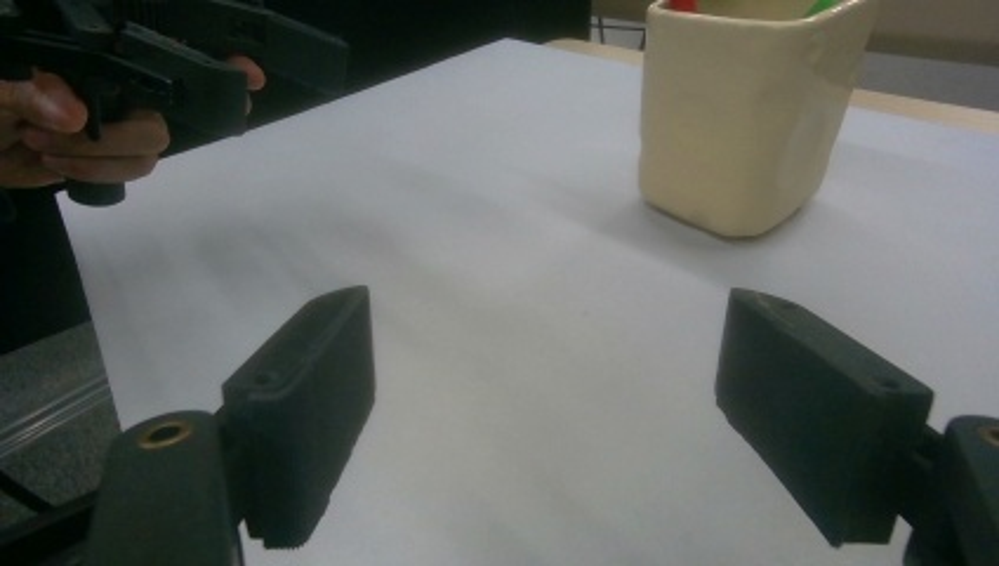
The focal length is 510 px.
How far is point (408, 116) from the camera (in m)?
0.471
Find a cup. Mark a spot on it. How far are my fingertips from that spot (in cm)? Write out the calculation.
Where the fingertips would meet: pixel (539, 312), depth ≈ 11.2 cm
Cup: pixel (750, 67), depth ≈ 21.8 cm
Ahead = object depth - fingertip depth = 21.8 - 11.2 = 10.6 cm
Right of the fingertips ≈ 9.9 cm
Down from the fingertips ≈ -9.9 cm
Distance = sqrt(ahead^2 + right^2 + down^2) = sqrt(10.6^2 + 9.9^2 + (-9.9)^2) = 17.6 cm
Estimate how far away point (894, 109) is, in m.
0.423
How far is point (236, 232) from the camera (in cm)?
34.6
